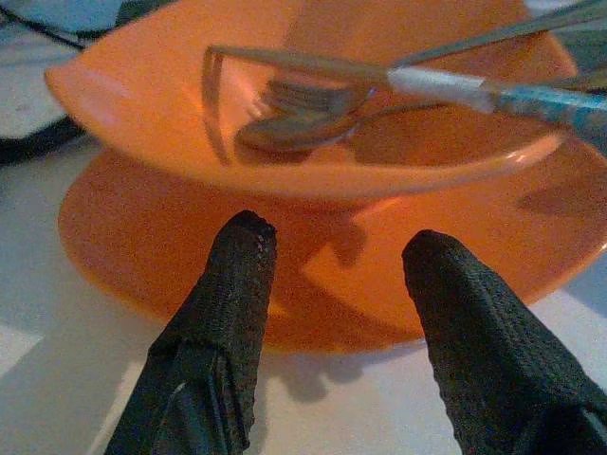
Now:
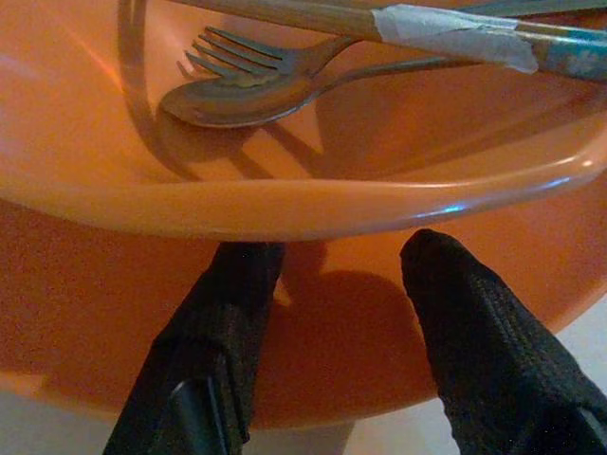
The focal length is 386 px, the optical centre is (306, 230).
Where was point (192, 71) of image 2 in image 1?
[260, 115]
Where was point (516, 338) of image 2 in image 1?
on the gripper
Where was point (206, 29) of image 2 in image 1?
[268, 84]
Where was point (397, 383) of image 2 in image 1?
[407, 329]
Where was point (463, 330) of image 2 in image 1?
on the gripper
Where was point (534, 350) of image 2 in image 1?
on the gripper
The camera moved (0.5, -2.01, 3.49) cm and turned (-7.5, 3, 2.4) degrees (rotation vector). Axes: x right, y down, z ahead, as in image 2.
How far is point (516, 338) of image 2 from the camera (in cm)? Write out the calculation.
Match in image 1: it moves with the camera, so can't triangulate
Depth ≈ 6.1 cm
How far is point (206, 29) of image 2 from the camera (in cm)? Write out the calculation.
Match in image 1: (268, 84)
Lens distortion: small
With the camera's turn undone = (268, 84) rotated by (7.5, -3, -2.4) degrees = (237, 24)
Parallax in x = 237 - 206 = 31 px
Pixels from centre = 237 - 306 = -69 px
Depth = (focal length × move right - pixels from centre × move ahead) / parallax = (386 × 0.5 - (-69) × 3.49) / 31 = (193 - (-240.81)) / 31 = 433.81 / 31 = 14.0 cm
